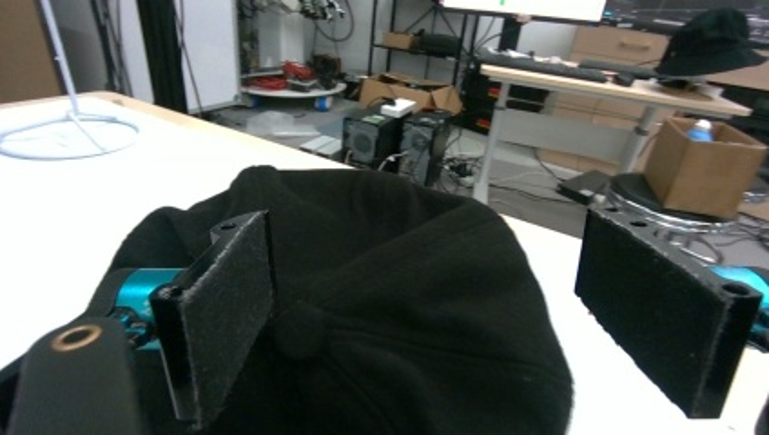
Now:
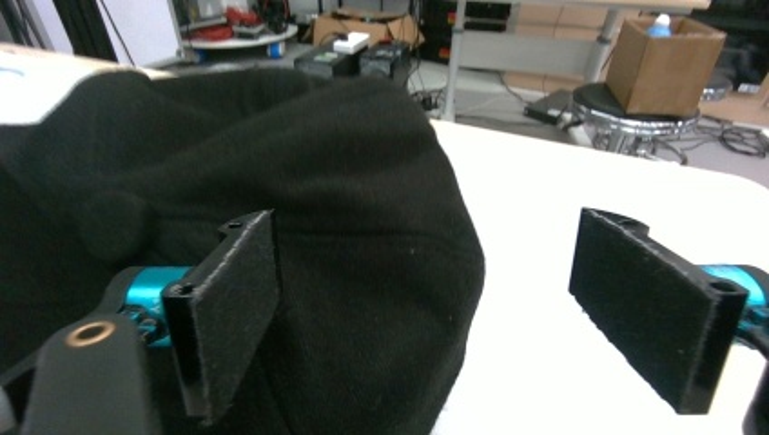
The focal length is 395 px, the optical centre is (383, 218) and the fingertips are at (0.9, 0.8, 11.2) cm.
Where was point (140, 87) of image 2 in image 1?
[275, 183]
